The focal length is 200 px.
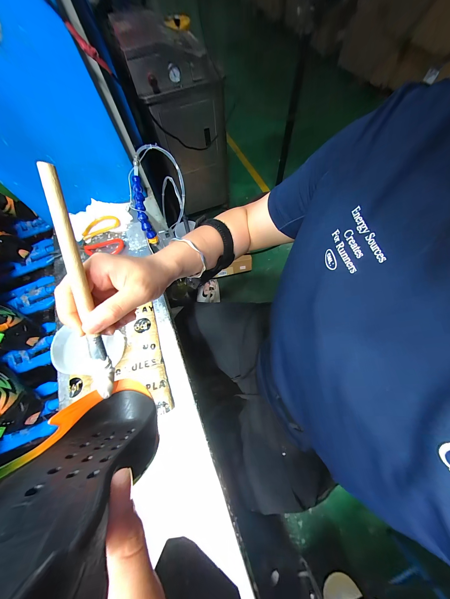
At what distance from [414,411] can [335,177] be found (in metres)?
0.184

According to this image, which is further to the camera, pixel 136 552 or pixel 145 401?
pixel 145 401

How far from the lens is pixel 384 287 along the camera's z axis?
14.5 cm

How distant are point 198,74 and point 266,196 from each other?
1.272m

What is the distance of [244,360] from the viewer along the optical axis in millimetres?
479

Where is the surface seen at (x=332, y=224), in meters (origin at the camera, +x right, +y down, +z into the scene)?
(0.092, -0.065, 0.175)

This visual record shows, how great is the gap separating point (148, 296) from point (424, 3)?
1607 millimetres

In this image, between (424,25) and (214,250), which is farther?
(424,25)

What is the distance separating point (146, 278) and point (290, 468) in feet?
1.380

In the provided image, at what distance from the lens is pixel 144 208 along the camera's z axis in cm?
47.6

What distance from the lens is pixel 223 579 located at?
0.483ft

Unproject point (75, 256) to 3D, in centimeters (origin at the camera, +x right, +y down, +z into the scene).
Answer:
(-11.7, -3.4, 15.9)

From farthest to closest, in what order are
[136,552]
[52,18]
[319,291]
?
[52,18], [319,291], [136,552]

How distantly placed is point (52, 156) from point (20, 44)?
0.169 metres

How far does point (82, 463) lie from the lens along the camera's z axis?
0.131 metres

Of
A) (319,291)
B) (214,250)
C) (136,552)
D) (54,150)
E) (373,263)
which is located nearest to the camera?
(136,552)

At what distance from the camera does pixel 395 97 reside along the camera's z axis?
154 millimetres

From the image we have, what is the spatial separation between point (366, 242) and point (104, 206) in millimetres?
669

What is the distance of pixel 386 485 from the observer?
0.131 m

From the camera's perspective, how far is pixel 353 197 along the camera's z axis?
0.161 m

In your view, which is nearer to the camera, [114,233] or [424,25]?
[114,233]

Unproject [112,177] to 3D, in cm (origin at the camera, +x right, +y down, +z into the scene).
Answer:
(-30.1, -32.9, 54.5)

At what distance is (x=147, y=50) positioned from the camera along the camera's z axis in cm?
87.4
